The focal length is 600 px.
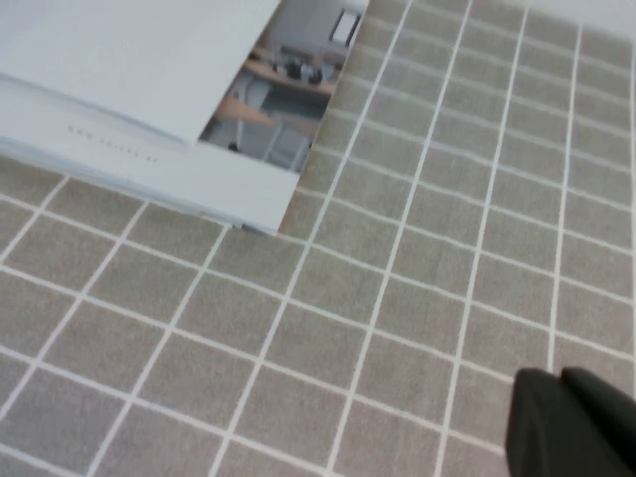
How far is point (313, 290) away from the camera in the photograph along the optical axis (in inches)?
12.91

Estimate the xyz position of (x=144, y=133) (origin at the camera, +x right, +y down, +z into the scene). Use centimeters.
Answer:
(-10.1, -6.9, 35.7)

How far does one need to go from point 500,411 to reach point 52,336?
0.730 feet

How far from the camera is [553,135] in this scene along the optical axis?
437 millimetres

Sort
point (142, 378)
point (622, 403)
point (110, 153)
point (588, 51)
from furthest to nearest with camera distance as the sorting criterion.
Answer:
point (588, 51)
point (110, 153)
point (142, 378)
point (622, 403)

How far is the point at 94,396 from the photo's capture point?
0.910 ft

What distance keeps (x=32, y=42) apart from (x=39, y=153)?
8.4 centimetres

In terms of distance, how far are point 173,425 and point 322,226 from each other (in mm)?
142

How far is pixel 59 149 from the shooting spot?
0.340 m

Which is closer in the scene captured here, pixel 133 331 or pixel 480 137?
pixel 133 331

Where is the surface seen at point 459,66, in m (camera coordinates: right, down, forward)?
(0.111, -0.143, 0.469)

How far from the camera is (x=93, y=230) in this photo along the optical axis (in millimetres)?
329

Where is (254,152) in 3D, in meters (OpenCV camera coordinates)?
(-0.037, -0.060, 0.368)

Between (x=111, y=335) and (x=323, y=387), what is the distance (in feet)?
0.349

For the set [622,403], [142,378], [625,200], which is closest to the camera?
[622,403]

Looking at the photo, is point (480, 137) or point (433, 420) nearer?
point (433, 420)

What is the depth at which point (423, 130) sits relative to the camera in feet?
1.377

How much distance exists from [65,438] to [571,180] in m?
0.344

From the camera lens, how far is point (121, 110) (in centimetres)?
35.9

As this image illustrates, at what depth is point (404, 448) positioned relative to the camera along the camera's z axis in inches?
11.24

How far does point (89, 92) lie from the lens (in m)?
0.361

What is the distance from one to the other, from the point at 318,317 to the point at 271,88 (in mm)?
170

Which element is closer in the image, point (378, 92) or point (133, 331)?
point (133, 331)
